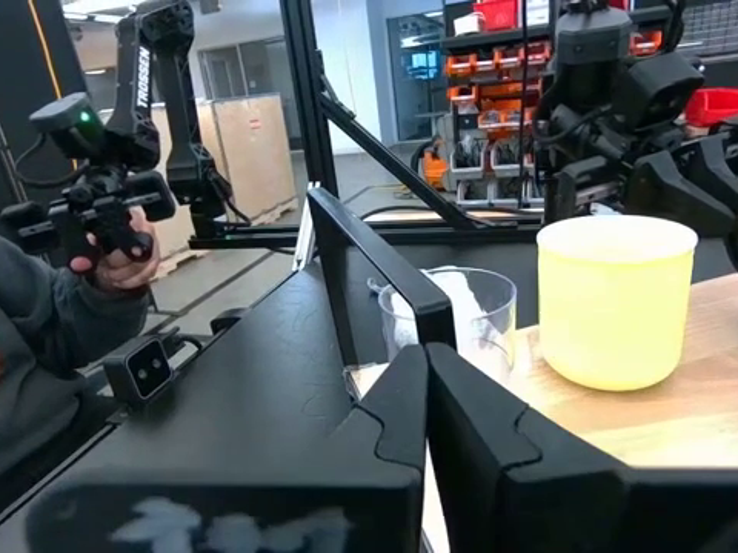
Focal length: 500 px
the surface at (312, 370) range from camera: 45.3 cm.
